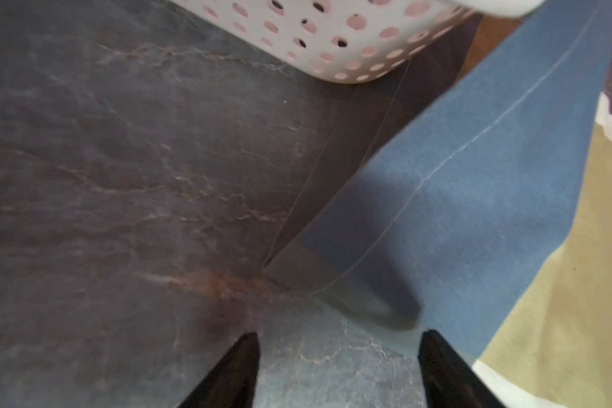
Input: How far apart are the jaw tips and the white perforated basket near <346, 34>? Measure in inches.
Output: about 4.1 inches
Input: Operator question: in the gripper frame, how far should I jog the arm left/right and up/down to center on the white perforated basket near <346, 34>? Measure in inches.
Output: 0.1 inches right, then 3.9 inches up
